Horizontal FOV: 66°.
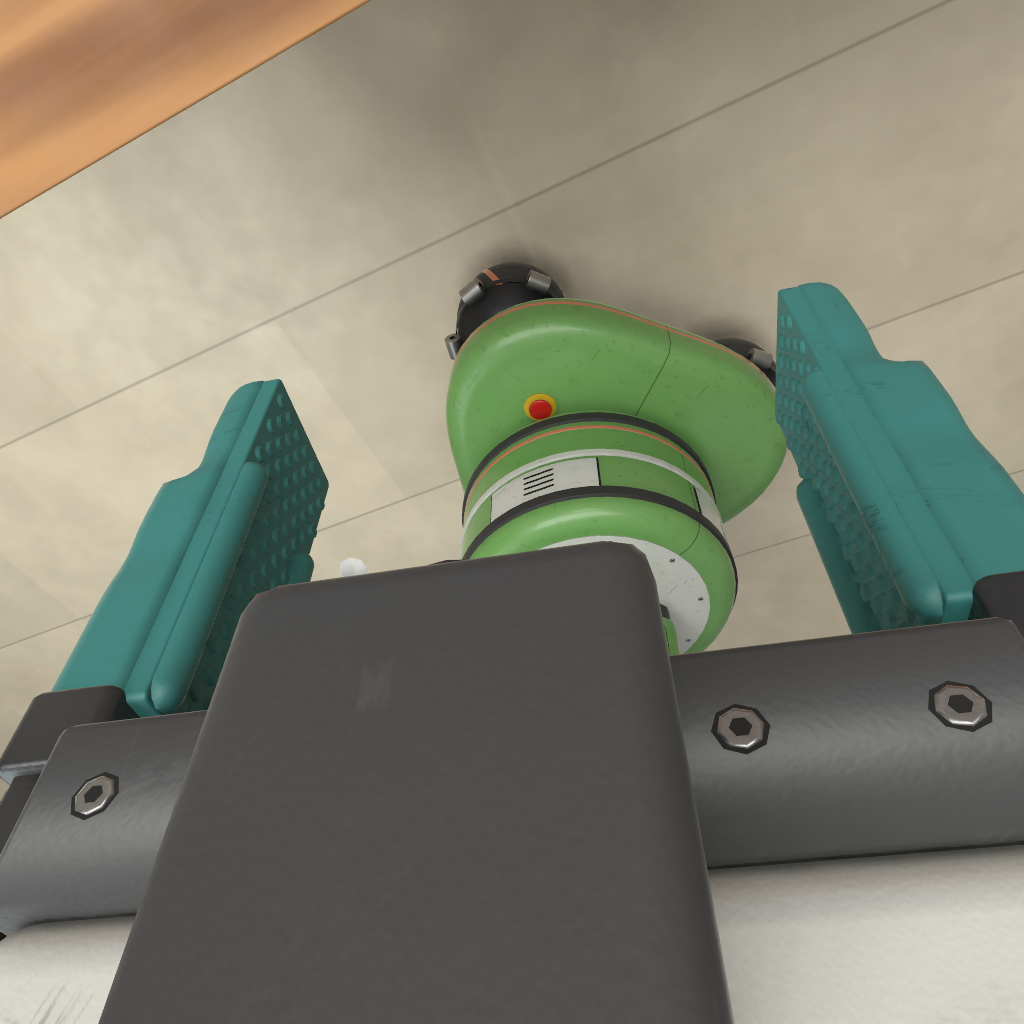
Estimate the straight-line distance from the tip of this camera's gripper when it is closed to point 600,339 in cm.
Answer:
95.5

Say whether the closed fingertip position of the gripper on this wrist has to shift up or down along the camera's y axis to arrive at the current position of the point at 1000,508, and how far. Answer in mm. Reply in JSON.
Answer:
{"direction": "down", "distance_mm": 23}

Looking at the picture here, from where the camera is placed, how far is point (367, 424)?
1492mm

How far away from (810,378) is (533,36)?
1.130 meters

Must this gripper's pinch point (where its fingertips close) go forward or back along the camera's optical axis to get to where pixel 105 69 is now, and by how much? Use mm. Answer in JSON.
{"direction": "forward", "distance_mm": 275}

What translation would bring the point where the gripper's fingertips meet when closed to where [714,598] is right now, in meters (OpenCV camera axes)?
(0.273, 0.142, 0.915)

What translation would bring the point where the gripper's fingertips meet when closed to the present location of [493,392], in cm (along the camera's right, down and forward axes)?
(-3.1, -15.0, 97.9)

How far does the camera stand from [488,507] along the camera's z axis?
1082mm

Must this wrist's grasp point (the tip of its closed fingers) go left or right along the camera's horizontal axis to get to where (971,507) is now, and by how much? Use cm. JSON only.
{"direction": "right", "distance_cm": 5.0}

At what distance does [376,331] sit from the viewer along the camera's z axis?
1.361 metres

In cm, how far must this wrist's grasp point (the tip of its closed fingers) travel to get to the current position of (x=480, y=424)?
102.4

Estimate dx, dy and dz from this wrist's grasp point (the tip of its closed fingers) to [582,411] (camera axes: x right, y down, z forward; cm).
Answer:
(9.8, -12.2, 97.8)

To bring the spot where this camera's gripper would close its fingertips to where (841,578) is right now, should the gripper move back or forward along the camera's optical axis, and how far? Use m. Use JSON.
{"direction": "back", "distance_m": 0.038}

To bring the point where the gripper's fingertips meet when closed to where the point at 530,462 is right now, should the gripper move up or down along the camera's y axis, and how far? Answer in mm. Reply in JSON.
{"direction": "up", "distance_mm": 45}

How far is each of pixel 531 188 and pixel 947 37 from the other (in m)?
0.594

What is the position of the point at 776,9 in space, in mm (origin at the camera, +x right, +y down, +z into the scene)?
(351, -667, 1040)

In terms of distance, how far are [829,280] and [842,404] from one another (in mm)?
1323

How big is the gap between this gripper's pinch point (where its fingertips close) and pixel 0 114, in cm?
46.2

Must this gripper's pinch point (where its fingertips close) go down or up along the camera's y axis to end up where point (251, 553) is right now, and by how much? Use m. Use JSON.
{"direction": "down", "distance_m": 0.030}

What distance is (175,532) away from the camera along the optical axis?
0.121 meters
